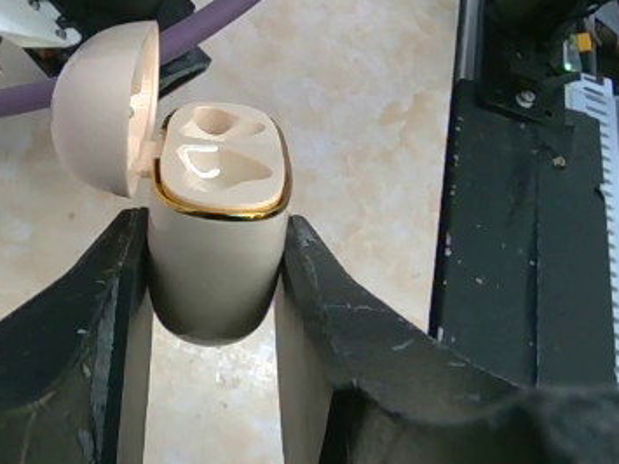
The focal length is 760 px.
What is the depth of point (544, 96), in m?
0.565
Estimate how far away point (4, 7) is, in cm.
31.9
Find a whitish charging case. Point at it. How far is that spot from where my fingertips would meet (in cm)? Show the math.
Where the fingertips would meet: pixel (210, 236), depth ≈ 14.9 cm
Whitish charging case: pixel (211, 159), depth ≈ 12.3 cm
Ahead = object depth − fingertip depth = 12.3 − 14.9 = -2.6 cm
Right of the fingertips ≈ 0.0 cm
Down from the fingertips ≈ -1.6 cm
Straight-line distance = √(ahead² + right² + down²) = √((-2.6)² + 0.0² + (-1.6)²) = 3.1 cm
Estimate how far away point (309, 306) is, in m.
0.097
